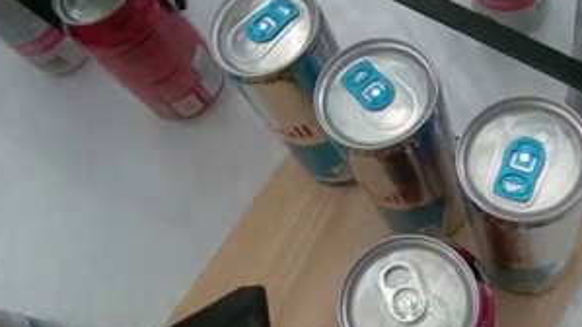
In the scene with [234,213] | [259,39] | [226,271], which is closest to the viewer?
[259,39]

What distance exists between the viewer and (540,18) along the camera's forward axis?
435 millimetres

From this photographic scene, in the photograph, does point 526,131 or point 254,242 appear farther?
point 254,242

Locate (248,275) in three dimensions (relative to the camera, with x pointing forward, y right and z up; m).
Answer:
(0.393, -0.025, -0.068)

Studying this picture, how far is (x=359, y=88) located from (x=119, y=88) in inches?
13.18

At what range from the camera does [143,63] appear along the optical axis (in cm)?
44.4

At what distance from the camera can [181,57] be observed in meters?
0.460

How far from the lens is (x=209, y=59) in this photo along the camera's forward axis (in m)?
0.490

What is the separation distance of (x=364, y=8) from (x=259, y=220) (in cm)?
15.6

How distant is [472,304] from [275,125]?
0.470 feet

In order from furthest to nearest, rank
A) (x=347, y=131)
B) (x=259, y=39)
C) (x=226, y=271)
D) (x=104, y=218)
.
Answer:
(x=104, y=218) > (x=226, y=271) > (x=259, y=39) > (x=347, y=131)

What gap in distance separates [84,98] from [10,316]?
196 millimetres

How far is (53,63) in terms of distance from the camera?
0.555 m

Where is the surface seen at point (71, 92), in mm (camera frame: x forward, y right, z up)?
(569, -176, 57)

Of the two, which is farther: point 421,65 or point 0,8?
point 0,8

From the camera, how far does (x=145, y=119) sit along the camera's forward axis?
20.92 inches

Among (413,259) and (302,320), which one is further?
(302,320)

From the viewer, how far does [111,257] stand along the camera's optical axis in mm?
489

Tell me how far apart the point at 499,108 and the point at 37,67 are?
426 millimetres

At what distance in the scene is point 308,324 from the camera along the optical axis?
0.367 meters

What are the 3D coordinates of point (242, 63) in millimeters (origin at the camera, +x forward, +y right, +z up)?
(289, -19, 43)

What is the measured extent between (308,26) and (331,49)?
0.017 metres

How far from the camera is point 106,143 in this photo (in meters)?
0.535
